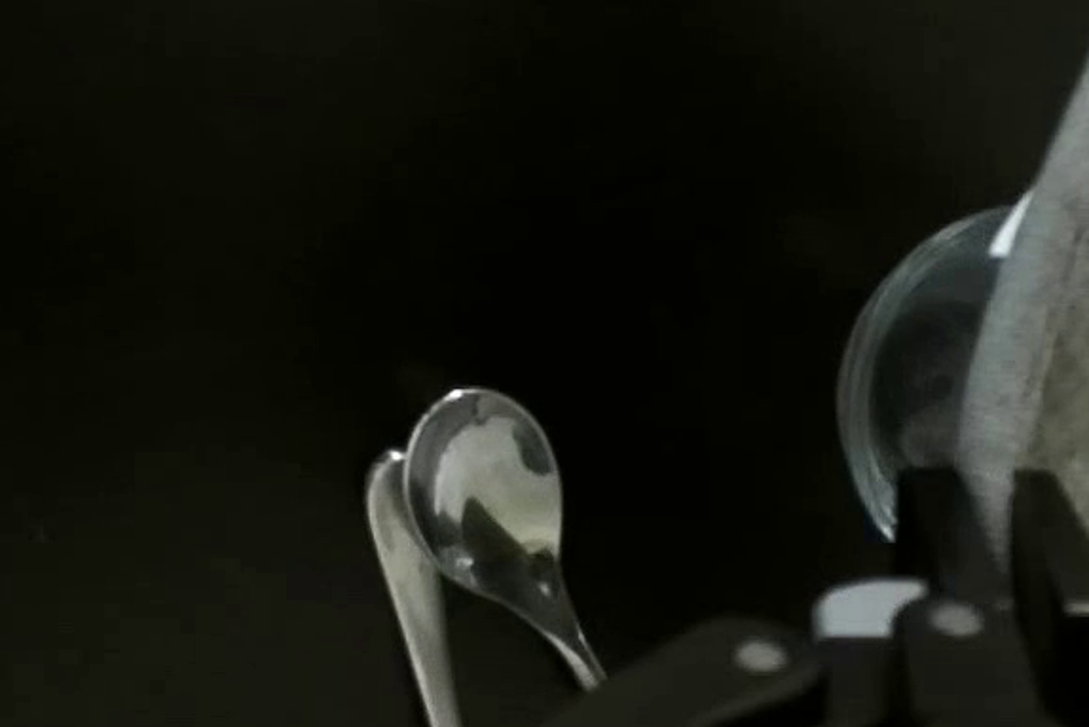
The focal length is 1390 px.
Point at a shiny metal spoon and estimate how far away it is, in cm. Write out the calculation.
Position in the image: (486, 475)
Edge pixels: (433, 559), (561, 530)
Size in the image = sqrt((561 - 433)^2 + (559 - 530)^2) = 131 px
Physical size: about 2.9 cm
Depth = focal length * physical size / size in the image = 1390 * 2.9 / 131 = 30.8 cm
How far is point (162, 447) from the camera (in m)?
0.266
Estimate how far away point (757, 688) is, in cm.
11.4
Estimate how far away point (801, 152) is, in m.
0.331
